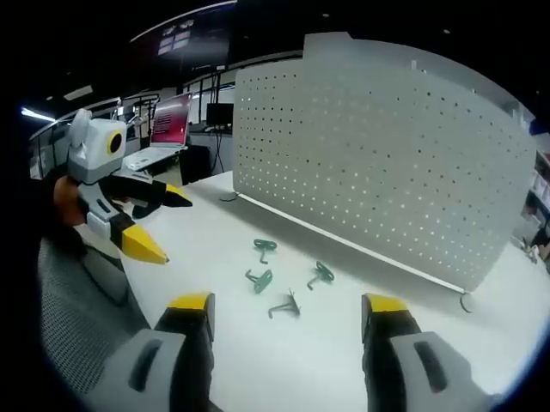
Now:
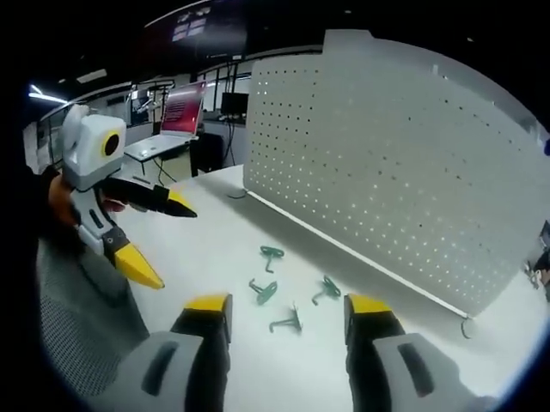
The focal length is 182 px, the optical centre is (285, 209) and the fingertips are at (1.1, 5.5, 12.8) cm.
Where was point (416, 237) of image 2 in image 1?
[401, 218]
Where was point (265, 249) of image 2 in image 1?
[259, 242]
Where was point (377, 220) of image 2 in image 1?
[362, 206]
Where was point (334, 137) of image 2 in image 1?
[316, 135]
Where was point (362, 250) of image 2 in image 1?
[349, 236]
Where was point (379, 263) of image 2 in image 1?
[367, 246]
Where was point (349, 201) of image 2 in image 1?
[334, 192]
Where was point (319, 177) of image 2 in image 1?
[304, 173]
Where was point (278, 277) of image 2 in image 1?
[272, 267]
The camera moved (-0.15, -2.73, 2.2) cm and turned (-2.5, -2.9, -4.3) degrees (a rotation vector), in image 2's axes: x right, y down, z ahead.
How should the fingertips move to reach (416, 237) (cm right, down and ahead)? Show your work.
In image 1: (401, 218)
Lens distortion: too large to triangulate
Depth by eye ≈ 25.3 cm
Right of the camera ≈ 22.7 cm
Down from the camera ≈ 4.7 cm
From the fingertips = (right, down, depth) - fingertips = (22.7, 4.7, 25.3) - (1.1, 5.5, 12.8) = (21.6, -0.8, 12.5) cm
Would closing now pinch that exact spot? no
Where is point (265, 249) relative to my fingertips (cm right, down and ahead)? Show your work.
In image 1: (259, 242)
Lens distortion: small
With the camera's turn undone = (259, 242) rotated by (2.5, 2.9, 4.3) degrees = (266, 232)
Parallax in y = 232 - 249 = -17 px
Pixels from centre = 232 - 209 = 23 px
Depth = (focal length · move down - pixels from centre · move ahead) / parallax = (182 · (-2.73) - 23 · 2.2) / (-17) = (-496.86 - 50.6) / (-17) = -547.46 / (-17) = 32.2 cm
Right of the camera = (x - centre x) · depth / focal length = (265 - 285) · 32.2 / 182 = -3.5 cm
Down from the camera = (y - centre y) · depth / focal length = (249 - 209) · 32.2 / 182 = 7.1 cm
From the fingertips = (right, down, depth) - fingertips = (-3.5, 7.1, 32.2) - (1.1, 5.5, 12.8) = (-4.6, 1.6, 19.4) cm
Would closing now pinch that exact spot? no
